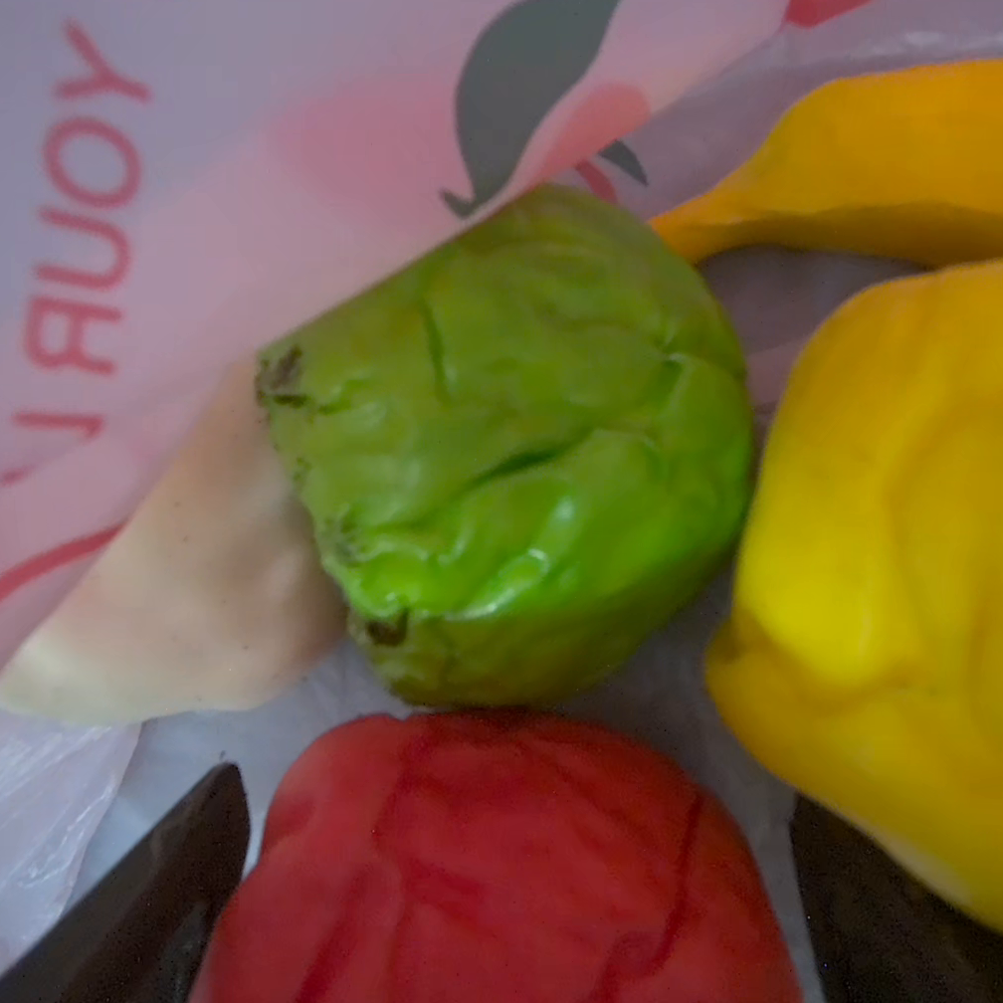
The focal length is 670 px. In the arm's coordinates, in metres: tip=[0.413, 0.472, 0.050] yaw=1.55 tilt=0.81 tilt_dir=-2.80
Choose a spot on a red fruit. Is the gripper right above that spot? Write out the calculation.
Red fruit: pixel (501, 876)
Where the gripper would land: (505, 806)
Offset right in the picture ≈ 0.006 m
Offset up in the picture ≈ -0.002 m
Picture right, in the arm's axes = (cos(yaw), sin(yaw)) = (cos(1.55), sin(1.55)) = (0.021, 1.000)
Picture up, in the arm's axes = (-sin(yaw), cos(yaw)) = (-1.000, 0.021)
Move = offset right × picture right + offset up × picture up = 0.006 × (0.021, 1.000) + (-0.002) × (-1.000, 0.021) = (0.002, 0.006) m
Target = tip + move = (0.413, 0.472) + (0.002, 0.006) = (0.415, 0.478) m
Distance to move = √(0.002² + 0.006²) = 0.006 m
Lined up (within 0.02 m)? 0.006 < 0.02, so yes
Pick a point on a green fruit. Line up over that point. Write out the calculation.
Green fruit: pixel (520, 444)
Where the gripper would land: (505, 806)
Offset right in the picture ≈ 0.010 m
Offset up in the picture ≈ 0.044 m
Picture right, in the arm's axes = (cos(yaw), sin(yaw)) = (cos(1.55), sin(1.55)) = (0.021, 1.000)
Picture up, in the arm's axes = (-sin(yaw), cos(yaw)) = (-1.000, 0.021)
Move = offset right × picture right + offset up × picture up = 0.010 × (0.021, 1.000) + 0.044 × (-1.000, 0.021) = (-0.044, 0.011) m
Target = tip + move = (0.413, 0.472) + (-0.044, 0.011) = (0.369, 0.483) m
Distance to move = √((-0.044)² + 0.011²) = 0.045 m
Lined up before moving (within 0.02 m)? 0.045 ≥ 0.02, so no
